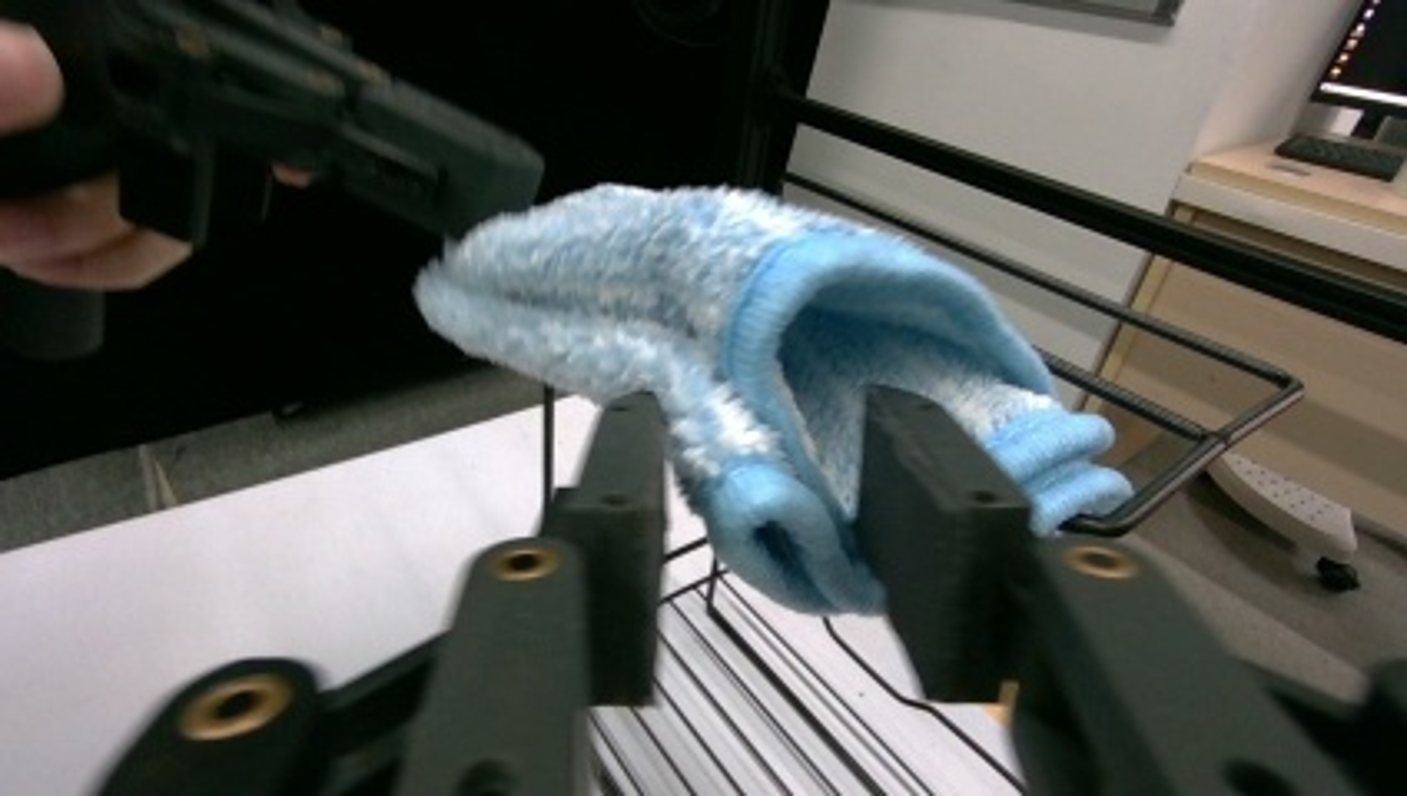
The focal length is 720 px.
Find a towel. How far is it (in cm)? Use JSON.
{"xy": [715, 296], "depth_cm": 12.2}
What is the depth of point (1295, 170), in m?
1.09
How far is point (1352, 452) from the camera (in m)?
1.08
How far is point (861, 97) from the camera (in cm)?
150.3
